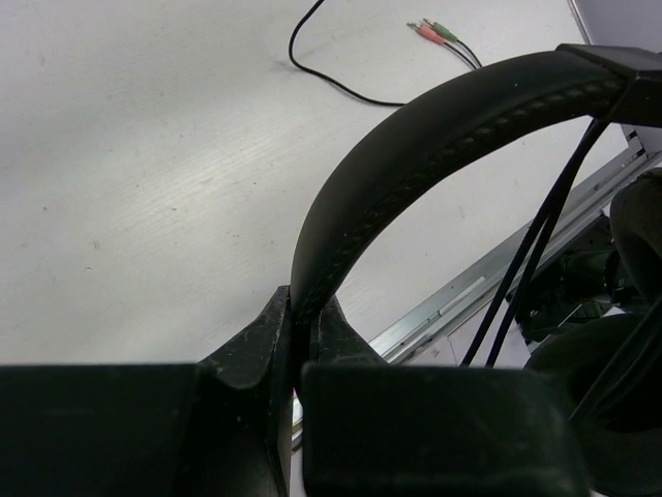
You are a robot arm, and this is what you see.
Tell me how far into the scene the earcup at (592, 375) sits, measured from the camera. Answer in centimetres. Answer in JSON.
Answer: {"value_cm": 16.7}
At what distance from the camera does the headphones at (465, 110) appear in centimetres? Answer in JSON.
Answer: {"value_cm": 8.6}
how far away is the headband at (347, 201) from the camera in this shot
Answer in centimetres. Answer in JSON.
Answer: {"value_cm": 9.7}
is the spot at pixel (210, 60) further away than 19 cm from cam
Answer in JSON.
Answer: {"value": true}
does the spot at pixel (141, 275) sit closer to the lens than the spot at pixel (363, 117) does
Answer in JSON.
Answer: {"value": true}
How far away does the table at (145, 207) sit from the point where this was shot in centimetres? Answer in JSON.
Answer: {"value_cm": 33.8}
